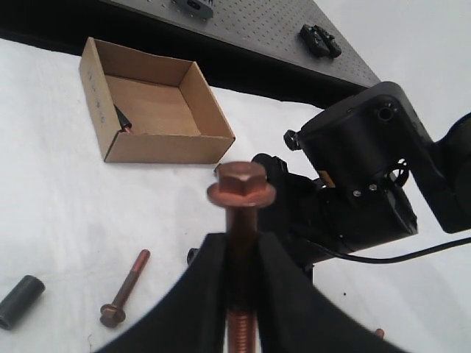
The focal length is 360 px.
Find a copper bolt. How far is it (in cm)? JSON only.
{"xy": [241, 193], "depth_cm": 10.0}
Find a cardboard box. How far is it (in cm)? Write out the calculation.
Pixel: (165, 149)
Edges: (86, 100), (217, 102)
Apparent size = sqrt((217 - 86)^2 + (102 - 100)^2) = 131 px
Physical size ≈ 15.8 cm
Distance = focal length * physical size / apparent size = 360 * 15.8 / 131 = 43.4 cm
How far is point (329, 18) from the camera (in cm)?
108.2
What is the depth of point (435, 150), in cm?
24.8
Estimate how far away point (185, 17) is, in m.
0.582
